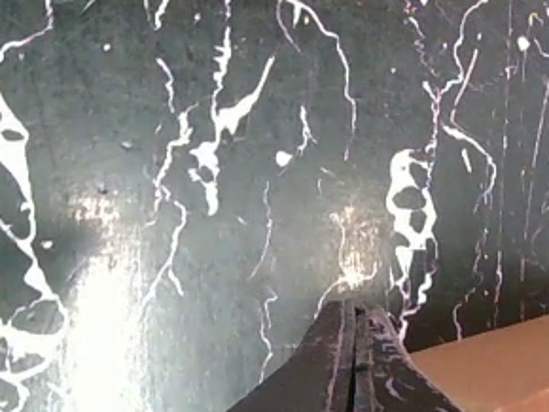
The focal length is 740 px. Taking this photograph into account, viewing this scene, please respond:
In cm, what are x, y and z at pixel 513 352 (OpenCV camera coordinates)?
(10.0, 6.1, 29.6)

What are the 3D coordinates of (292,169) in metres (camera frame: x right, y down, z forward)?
(0.008, -0.015, 0.294)

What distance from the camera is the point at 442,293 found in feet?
1.068

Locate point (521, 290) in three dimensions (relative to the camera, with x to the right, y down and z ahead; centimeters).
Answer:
(11.9, 4.1, 34.5)

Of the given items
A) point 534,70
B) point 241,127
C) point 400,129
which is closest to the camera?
point 241,127

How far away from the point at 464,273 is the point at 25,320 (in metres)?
0.185

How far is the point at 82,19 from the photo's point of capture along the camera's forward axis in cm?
26.0

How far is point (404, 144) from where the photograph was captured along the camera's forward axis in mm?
314

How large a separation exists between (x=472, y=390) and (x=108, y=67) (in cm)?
16.9

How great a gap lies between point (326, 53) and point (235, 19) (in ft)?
0.130

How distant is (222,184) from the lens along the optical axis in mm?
282

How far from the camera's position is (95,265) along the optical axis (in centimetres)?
26.5

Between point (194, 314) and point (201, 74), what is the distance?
0.089 metres

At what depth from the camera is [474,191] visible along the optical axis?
331 millimetres

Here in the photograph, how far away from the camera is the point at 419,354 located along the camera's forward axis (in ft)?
1.038

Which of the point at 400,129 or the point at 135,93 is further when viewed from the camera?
the point at 400,129

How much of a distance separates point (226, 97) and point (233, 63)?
1.3cm

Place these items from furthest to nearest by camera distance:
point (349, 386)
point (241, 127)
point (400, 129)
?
point (400, 129)
point (241, 127)
point (349, 386)

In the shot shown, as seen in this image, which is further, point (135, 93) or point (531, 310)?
point (531, 310)

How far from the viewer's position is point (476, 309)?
0.334m

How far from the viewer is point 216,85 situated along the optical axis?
28.0cm

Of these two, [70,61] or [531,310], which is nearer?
[70,61]

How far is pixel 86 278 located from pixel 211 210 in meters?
0.051
